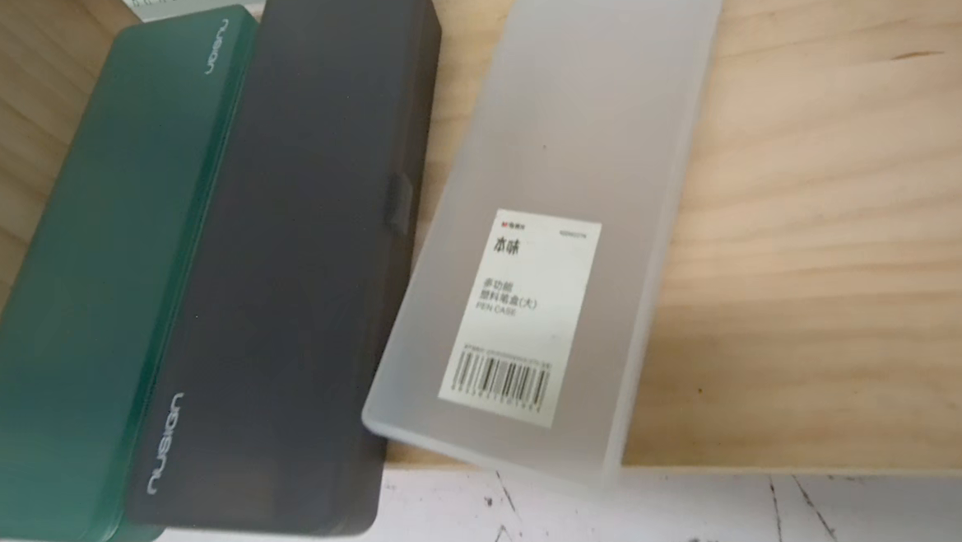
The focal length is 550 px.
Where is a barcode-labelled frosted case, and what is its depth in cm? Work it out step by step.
Position in the image: (550, 171)
Edges: (467, 132), (684, 181)
Span in the image = sqrt((684 - 467)^2 + (181 - 132)^2) = 222 px
Actual span: about 7.0 cm
Distance from the camera = focal length * actual span / span in the image = 550 * 7.0 / 222 = 17.3 cm
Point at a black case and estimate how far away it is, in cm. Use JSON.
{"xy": [293, 258], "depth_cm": 17.6}
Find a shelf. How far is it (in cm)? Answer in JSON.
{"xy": [899, 216], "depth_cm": 16.6}
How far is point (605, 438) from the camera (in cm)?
13.5
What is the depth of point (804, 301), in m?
0.163
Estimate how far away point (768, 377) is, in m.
0.158
